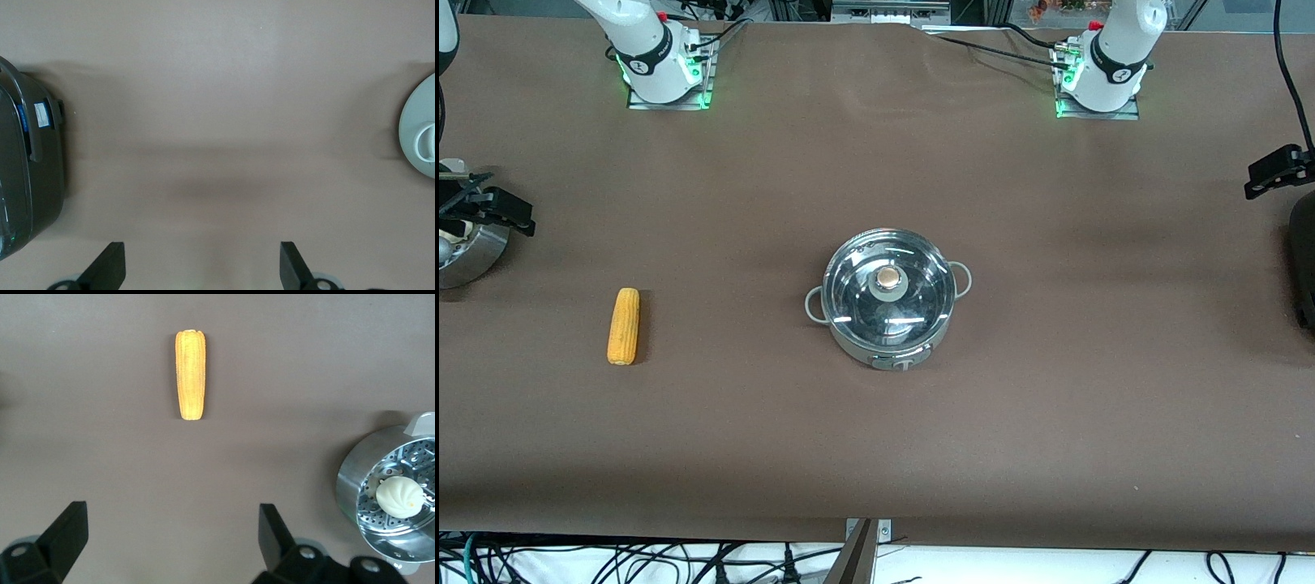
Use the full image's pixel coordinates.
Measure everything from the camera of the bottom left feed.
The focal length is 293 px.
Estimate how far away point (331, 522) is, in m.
0.598
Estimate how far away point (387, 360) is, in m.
0.532
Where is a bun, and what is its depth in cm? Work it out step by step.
Pixel: (400, 495)
Endpoints: (388, 513), (413, 480)
Size in the image = √((413 − 388)² + (513 − 480)²) = 41 px
Actual size ≈ 7.9 cm
Depth = focal length × actual size / size in the image = 293 × 7.9 / 41 = 56.5 cm
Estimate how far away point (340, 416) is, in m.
0.552
